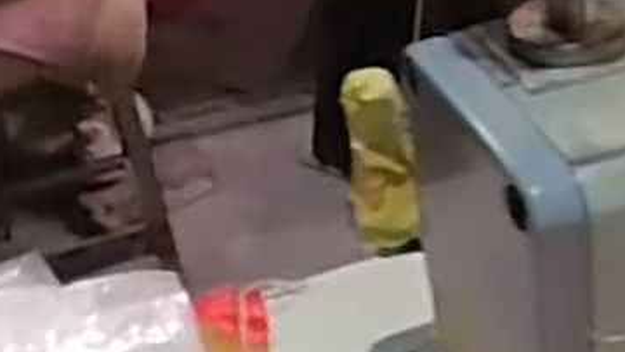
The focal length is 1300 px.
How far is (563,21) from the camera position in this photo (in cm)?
29.1

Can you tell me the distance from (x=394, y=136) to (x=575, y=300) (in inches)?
3.95

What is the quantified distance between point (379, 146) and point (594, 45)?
0.09 m

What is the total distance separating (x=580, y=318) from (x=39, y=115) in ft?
6.95

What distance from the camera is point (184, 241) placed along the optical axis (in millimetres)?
1930

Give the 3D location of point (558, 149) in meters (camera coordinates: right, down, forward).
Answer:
(0.051, -0.005, 0.265)

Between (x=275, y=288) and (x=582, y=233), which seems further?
(x=275, y=288)

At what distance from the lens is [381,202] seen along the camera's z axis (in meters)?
0.37

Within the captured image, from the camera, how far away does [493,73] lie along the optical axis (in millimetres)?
294

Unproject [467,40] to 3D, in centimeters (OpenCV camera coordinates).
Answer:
(3.7, -3.2, 30.7)

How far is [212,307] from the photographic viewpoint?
2.046 feet

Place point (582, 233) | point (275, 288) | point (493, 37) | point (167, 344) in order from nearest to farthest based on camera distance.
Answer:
point (582, 233)
point (493, 37)
point (167, 344)
point (275, 288)

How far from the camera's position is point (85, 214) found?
1.99 metres

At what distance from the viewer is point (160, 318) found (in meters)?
0.60

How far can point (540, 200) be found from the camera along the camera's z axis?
0.26 metres

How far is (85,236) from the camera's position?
2.00 meters

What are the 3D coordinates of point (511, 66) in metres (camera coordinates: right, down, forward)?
(0.045, -0.025, 0.292)

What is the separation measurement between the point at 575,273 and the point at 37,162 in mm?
1763

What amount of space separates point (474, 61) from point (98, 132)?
1.80 m

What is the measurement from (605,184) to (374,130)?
0.354ft

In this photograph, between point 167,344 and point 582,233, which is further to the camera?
point 167,344

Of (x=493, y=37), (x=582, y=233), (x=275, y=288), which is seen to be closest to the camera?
(x=582, y=233)
